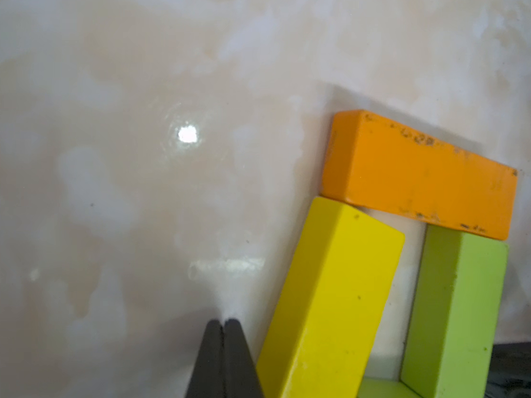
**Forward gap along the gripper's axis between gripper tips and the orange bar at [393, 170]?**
30mm

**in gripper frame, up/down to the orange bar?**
up: 37mm

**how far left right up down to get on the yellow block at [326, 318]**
right: 30mm, up: 4mm

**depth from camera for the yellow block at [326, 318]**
96mm

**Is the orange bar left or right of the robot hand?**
right

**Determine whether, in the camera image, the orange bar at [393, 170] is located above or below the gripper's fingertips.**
above

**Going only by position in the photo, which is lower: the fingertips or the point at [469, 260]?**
the fingertips

